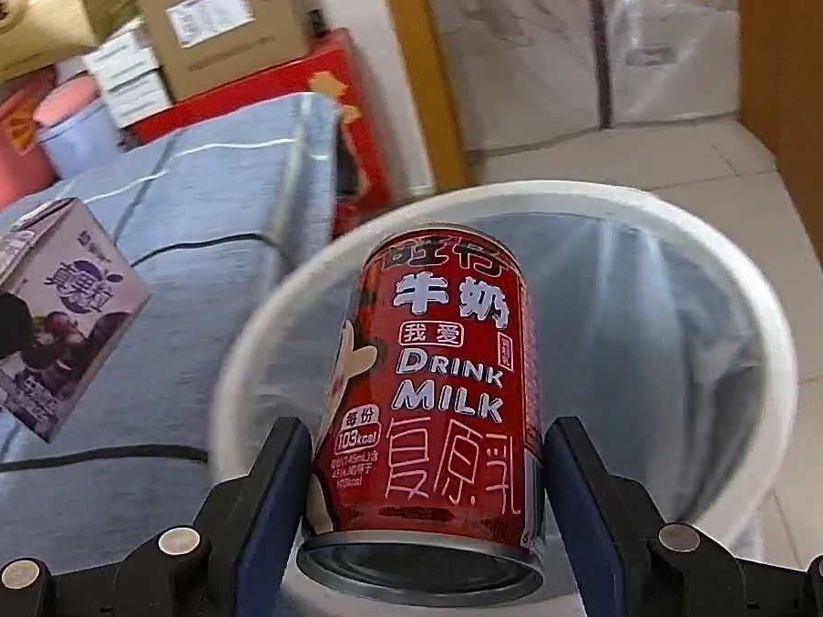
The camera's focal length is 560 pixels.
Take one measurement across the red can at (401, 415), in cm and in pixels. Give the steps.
Real size ≈ 4.4 cm
Endpoints: (325, 414), (539, 417)
Size in the image = √((539 - 325)² + (417 - 414)²) = 214 px
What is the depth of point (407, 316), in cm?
12.0
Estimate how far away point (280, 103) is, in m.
0.535
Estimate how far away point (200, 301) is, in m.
0.298
